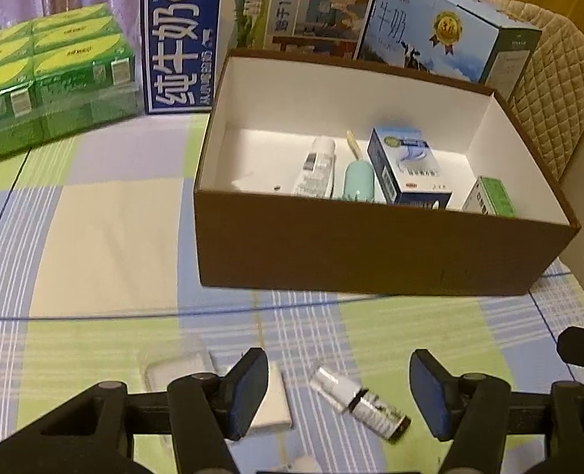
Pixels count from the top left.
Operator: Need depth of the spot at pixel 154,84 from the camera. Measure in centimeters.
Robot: Approximately 50.5 centimeters.
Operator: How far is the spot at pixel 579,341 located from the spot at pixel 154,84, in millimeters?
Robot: roughly 524 millimeters
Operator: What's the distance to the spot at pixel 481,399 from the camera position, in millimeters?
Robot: 84 millimeters.
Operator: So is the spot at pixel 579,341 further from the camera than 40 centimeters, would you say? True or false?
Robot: False.
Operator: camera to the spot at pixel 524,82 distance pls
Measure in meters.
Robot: About 0.691 meters.
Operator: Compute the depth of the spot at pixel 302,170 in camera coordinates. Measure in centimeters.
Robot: It's 50.0 centimeters away.
